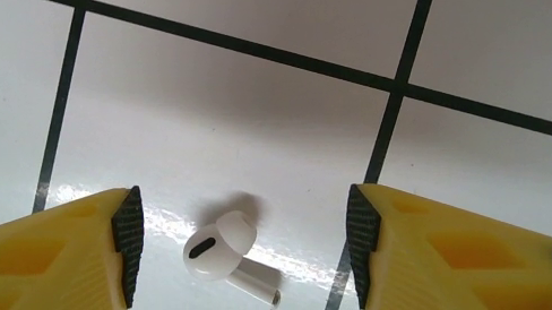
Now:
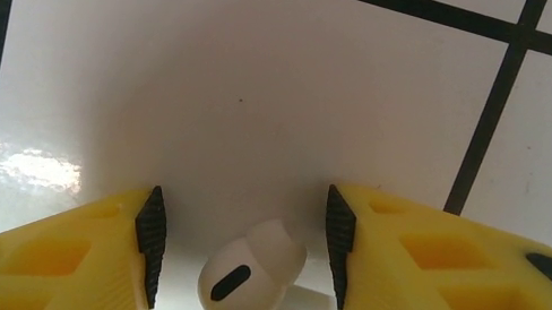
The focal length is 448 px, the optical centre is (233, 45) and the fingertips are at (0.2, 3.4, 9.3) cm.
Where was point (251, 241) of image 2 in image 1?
[220, 223]
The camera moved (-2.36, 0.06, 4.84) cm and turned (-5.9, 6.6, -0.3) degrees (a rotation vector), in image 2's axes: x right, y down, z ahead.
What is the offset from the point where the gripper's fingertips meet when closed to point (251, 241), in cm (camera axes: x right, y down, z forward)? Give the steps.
In image 1: (220, 223)
Lens distortion: small
With the camera's turn undone = (220, 223) rotated by (5.9, -6.6, 0.3) degrees = (168, 173)
Disparity in x = 168 - 251 = -83 px
Pixels from centre = 168 - 233 = -65 px
Depth = (focal length · move right - pixels from centre · move ahead) / disparity = (448 · (-2.36) - (-65) · 4.84) / (-83) = (-1057.28 - (-314.6)) / (-83) = -742.68 / (-83) = 8.9 cm
Right of the camera = (x - centre x) · depth / focal length = (251 - 233) · 8.9 / 448 = 0.4 cm
Down from the camera = (y - centre y) · depth / focal length = (241 - 45) · 8.9 / 448 = 3.9 cm
From the fingertips = (right, down, depth) - fingertips = (0.4, 3.9, 8.9) - (0.2, 3.4, 9.3) = (0.2, 0.5, -0.4) cm
Between the fingers? yes
